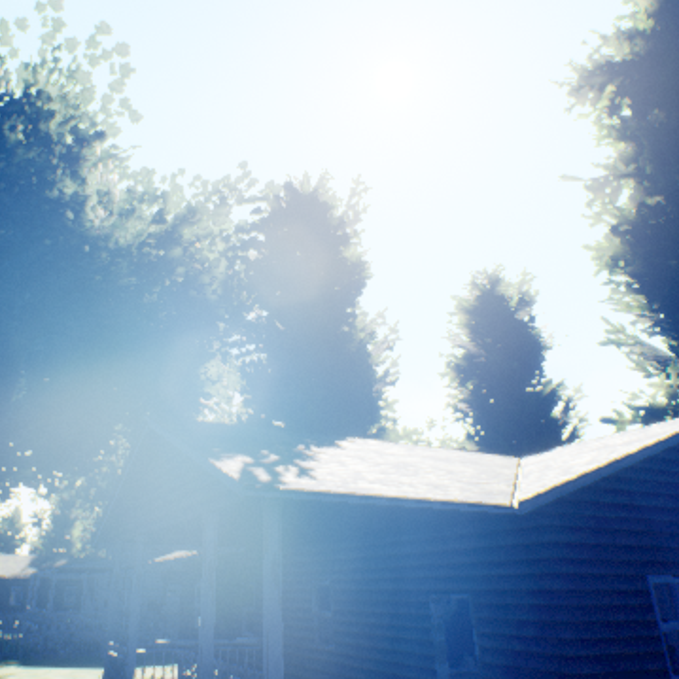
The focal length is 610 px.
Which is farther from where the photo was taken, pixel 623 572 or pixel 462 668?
pixel 462 668

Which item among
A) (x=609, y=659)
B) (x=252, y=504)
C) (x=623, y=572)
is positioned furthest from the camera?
(x=623, y=572)

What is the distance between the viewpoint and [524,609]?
10.7 metres

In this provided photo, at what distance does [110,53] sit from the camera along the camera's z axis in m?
26.2

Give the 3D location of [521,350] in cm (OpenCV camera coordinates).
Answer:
(810, 46, 2939)

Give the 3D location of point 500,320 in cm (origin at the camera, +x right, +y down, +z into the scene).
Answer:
(730, -95, 2978)

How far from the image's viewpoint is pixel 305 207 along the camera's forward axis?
25.8 meters

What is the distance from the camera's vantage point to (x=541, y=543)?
10659 millimetres

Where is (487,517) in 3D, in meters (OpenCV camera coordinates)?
(2.51, 3.13, 11.34)

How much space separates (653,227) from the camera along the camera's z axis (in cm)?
2035

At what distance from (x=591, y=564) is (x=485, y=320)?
2005cm

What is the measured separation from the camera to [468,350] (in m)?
30.5

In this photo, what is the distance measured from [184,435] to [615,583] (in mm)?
7647

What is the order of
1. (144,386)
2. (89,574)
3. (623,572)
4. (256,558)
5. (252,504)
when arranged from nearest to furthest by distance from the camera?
(252,504) < (623,572) < (256,558) < (144,386) < (89,574)

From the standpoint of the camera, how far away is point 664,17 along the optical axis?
81.8ft

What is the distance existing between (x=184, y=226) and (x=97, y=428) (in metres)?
14.4

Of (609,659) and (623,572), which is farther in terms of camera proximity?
(623,572)

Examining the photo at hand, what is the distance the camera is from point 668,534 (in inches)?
475

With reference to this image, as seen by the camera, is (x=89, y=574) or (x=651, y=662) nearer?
(x=651, y=662)

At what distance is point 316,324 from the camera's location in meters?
23.1

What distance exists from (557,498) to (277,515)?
5.25 meters

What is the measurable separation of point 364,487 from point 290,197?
21337 mm

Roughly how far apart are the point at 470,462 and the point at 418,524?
252cm
